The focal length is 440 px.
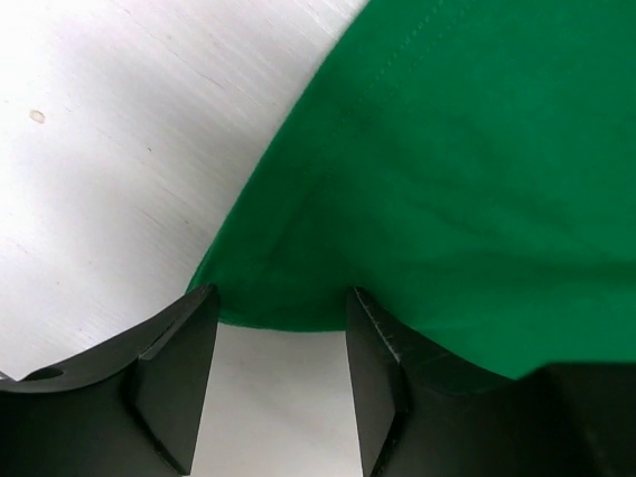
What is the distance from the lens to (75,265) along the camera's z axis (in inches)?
6.56

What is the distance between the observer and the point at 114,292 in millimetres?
170

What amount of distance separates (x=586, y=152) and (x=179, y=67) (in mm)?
122

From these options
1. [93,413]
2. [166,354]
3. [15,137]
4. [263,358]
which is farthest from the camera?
[263,358]

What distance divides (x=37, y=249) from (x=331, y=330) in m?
0.119

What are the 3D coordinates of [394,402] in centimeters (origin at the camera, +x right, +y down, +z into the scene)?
(1.3, 2.7, 7.4)

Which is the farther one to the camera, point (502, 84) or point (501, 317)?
point (501, 317)

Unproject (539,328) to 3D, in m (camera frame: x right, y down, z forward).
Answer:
(0.077, 0.032, 0.157)

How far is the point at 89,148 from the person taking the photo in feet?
0.476

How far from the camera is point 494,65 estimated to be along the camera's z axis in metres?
0.123

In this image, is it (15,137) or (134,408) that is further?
(15,137)

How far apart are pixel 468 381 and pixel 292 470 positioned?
0.531 ft

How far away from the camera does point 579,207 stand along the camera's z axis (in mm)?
138

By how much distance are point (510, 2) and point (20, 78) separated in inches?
5.83

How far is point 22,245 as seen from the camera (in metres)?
0.165

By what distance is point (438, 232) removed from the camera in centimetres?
14.4

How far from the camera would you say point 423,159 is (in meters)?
0.135

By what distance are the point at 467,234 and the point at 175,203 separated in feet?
0.323

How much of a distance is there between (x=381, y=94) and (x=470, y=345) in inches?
3.73

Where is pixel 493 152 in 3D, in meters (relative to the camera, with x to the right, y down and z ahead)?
(0.052, -0.025, 0.133)

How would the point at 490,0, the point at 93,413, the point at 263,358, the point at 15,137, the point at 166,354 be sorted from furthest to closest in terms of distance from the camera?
the point at 263,358, the point at 15,137, the point at 490,0, the point at 166,354, the point at 93,413

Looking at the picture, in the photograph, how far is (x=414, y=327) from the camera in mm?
159
